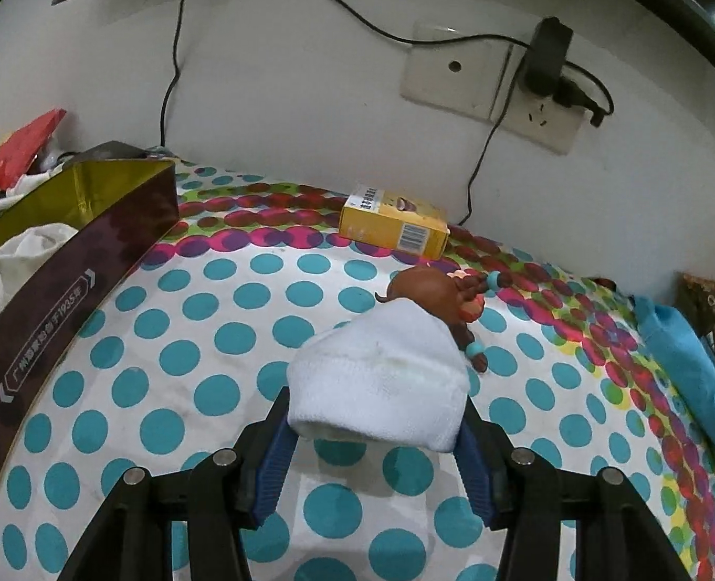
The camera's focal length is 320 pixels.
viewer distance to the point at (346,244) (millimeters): 260
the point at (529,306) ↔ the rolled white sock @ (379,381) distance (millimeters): 202
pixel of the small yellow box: (395,220)
